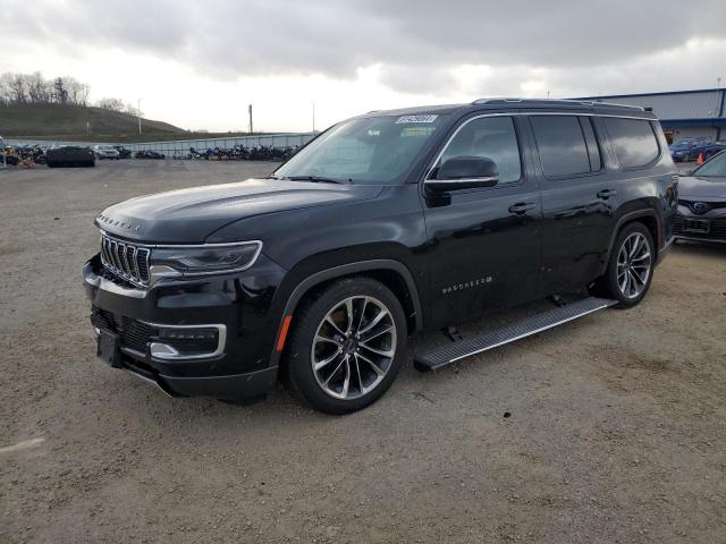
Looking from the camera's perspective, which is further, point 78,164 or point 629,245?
point 78,164

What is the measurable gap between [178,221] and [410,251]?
142cm

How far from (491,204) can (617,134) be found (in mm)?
2140

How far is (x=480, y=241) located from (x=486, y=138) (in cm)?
81

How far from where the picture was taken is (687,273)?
7.23 m

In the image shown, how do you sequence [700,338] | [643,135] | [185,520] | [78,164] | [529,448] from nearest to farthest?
[185,520]
[529,448]
[700,338]
[643,135]
[78,164]

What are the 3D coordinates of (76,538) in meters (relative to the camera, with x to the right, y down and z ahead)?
(-1.28, 1.19, 2.61)

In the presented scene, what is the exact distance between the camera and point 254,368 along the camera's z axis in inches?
126

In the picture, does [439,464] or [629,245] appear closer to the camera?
[439,464]

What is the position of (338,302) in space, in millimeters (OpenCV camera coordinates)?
(-144, 177, 3449)

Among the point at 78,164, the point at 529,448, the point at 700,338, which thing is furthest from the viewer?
the point at 78,164

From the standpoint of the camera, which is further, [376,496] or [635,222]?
[635,222]

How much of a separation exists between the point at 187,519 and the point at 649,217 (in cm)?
504

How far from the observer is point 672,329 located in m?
5.16

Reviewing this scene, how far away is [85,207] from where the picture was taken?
1421 centimetres

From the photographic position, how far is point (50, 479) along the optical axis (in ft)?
9.95

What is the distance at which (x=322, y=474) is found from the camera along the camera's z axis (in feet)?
10.1

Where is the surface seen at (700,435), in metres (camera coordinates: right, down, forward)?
(1.95, 0.95, 3.38)

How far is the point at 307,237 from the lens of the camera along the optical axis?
3.28 metres

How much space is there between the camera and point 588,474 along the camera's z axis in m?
3.02

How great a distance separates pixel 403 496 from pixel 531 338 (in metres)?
2.49

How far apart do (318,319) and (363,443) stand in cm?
76

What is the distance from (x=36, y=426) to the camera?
11.6ft
